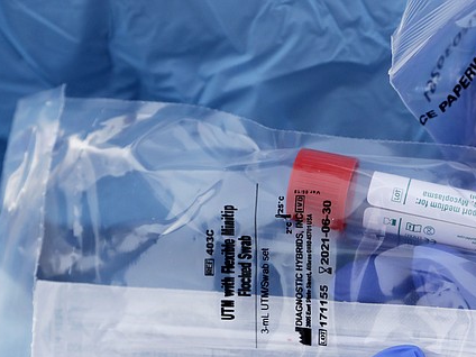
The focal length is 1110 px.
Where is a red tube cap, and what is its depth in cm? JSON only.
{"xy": [320, 186], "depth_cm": 30.4}
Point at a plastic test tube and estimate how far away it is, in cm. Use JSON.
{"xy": [439, 216], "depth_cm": 30.0}
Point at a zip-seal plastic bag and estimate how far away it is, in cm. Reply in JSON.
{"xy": [331, 286], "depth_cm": 30.4}
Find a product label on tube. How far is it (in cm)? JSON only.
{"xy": [448, 217], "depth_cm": 29.9}
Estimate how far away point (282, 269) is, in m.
0.306
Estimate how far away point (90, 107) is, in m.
0.331
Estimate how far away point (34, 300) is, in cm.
31.2
